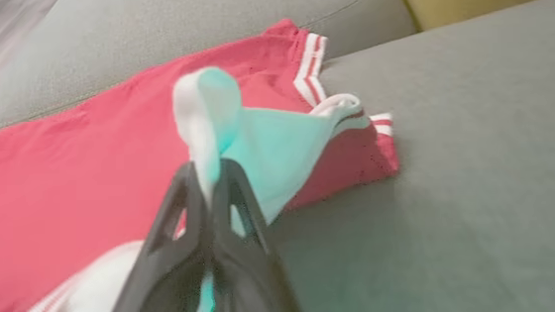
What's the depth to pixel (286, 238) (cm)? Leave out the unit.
21.9
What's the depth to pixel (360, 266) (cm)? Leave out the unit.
19.9
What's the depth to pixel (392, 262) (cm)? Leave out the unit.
19.7
